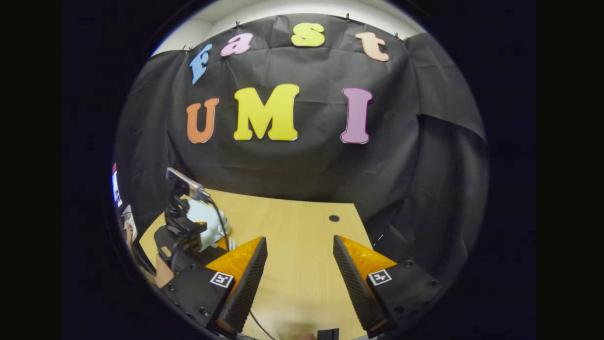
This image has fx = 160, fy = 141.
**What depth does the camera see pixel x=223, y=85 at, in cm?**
75.8 centimeters

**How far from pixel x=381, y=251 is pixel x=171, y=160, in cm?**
180.7 centimeters

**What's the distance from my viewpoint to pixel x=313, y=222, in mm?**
718 millimeters

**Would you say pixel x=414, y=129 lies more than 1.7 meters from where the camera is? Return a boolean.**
false

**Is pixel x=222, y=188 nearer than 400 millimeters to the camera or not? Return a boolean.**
false

